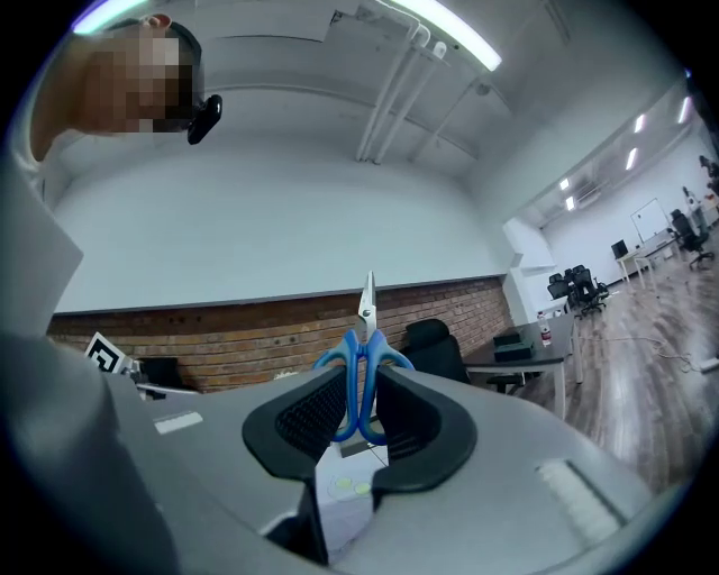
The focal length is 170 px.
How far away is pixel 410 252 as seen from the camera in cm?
126.6

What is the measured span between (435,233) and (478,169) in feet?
5.77

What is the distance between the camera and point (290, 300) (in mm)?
958

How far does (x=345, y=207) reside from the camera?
119.1 cm

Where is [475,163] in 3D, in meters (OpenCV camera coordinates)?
(1.785, -1.875, 1.990)

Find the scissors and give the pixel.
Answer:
(363, 357)

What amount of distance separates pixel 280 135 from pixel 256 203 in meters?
0.99

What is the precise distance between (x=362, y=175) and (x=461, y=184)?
198.6 cm

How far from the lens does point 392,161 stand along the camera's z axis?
5.703 ft

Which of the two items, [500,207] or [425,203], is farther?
[500,207]

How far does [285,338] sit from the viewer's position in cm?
87.7

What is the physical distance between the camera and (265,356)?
0.81 metres

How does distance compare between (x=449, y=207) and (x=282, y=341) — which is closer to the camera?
(x=282, y=341)

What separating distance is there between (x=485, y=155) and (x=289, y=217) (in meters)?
2.87

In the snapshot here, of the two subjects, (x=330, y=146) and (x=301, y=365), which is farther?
(x=330, y=146)

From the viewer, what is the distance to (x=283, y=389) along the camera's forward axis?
68 mm

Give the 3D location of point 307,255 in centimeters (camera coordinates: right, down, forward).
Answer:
(-30.5, -16.8, 94.9)

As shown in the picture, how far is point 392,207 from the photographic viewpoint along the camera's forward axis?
1390 mm
